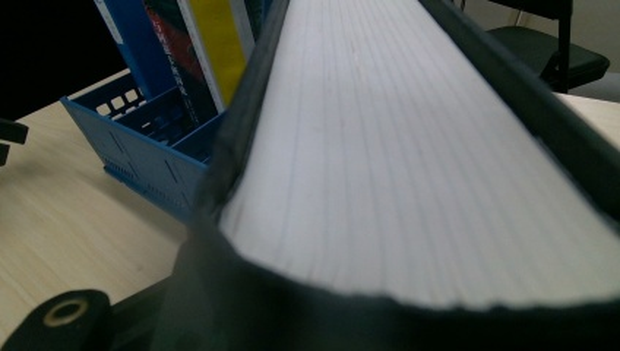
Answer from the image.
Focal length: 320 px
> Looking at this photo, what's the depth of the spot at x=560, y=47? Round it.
Approx. 31 in.
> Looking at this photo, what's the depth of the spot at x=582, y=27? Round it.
Approx. 49 in.
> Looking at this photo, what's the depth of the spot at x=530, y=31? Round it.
Approx. 44 in.
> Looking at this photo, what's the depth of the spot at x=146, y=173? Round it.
Approx. 11 in.
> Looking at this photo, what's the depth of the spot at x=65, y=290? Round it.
Approx. 10 in.
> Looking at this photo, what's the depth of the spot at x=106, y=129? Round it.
Approx. 11 in.
